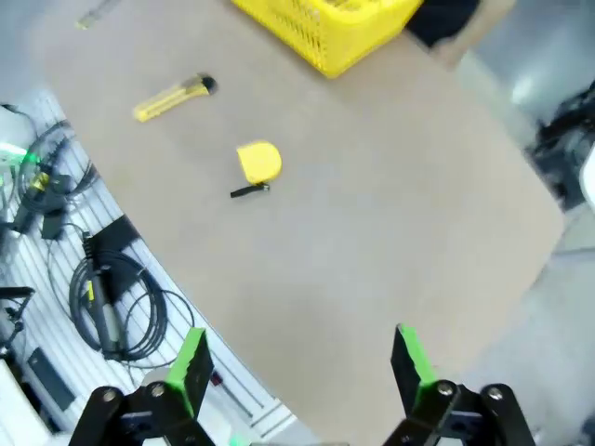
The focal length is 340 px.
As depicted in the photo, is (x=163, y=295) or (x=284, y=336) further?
(x=163, y=295)

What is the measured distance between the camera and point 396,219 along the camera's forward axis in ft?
1.625

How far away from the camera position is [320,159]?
505mm

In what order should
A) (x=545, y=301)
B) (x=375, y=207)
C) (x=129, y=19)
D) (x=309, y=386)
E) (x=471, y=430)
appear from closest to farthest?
(x=471, y=430), (x=309, y=386), (x=375, y=207), (x=129, y=19), (x=545, y=301)

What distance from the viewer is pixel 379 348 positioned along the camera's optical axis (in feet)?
1.535

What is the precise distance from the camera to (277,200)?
0.496m

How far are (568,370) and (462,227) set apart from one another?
1.648 meters

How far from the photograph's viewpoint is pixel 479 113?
1.720 feet

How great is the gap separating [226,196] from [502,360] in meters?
1.497

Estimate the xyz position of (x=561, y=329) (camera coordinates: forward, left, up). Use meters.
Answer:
(1.329, -1.386, -0.516)

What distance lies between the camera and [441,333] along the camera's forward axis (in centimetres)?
47.2

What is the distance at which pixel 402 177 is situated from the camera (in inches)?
19.85

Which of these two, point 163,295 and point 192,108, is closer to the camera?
point 192,108

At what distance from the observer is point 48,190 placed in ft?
2.041

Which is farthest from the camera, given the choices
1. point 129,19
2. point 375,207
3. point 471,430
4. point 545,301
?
point 545,301

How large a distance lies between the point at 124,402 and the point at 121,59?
25.64 inches

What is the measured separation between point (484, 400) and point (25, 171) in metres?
0.918

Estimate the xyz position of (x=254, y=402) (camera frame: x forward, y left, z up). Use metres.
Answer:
(0.586, 0.084, -0.330)

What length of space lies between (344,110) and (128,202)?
1.240 ft

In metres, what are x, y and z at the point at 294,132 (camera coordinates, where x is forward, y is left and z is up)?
(0.510, 0.006, 0.155)

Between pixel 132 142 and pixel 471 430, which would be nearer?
pixel 471 430

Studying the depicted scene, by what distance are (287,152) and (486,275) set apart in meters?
0.377

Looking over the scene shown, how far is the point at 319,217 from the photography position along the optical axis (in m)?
0.493
